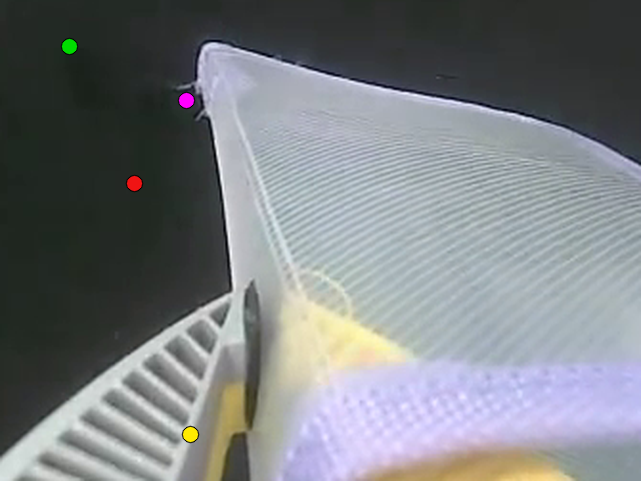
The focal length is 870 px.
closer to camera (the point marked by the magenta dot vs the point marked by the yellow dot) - the point marked by the yellow dot
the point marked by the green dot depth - 30.5 cm
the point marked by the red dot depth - 29.6 cm
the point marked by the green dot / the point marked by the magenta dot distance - 4.4 cm
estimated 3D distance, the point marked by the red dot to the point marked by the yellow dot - 20.8 cm
